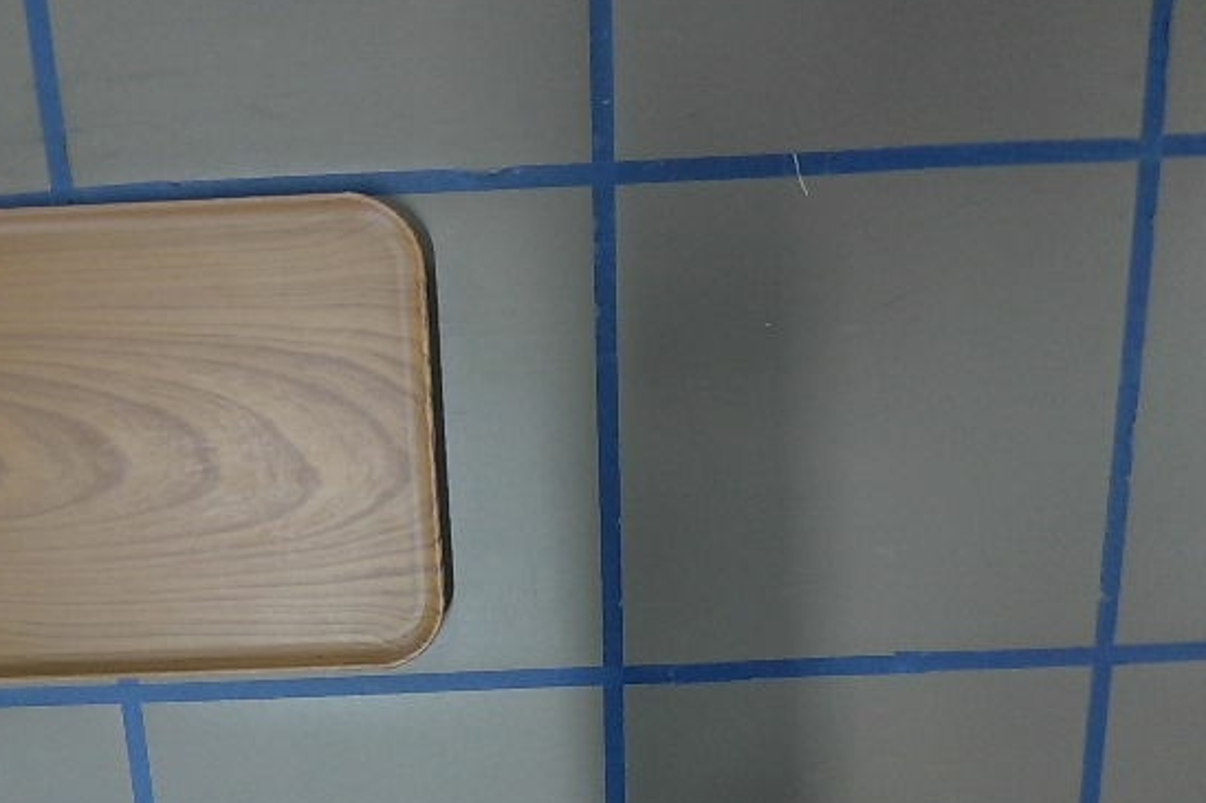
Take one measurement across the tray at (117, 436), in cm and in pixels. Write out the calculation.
Physical span ≈ 22.3 cm
Opposite edges: (107, 207), (125, 671)
Span in pixels = sqrt((125 - 107)^2 + (671 - 207)^2) = 464 px
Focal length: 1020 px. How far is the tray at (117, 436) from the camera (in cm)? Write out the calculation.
Distance = focal length * physical span / span in pixels = 1020 * 22.3 / 464 = 49.0 cm
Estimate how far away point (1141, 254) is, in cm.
45.6
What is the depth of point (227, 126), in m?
0.448
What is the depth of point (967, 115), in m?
0.444
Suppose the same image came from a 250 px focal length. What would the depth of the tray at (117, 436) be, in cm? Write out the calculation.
Distance = focal length * physical span / span in pixels = 250 * 22.3 / 464 = 12.0 cm
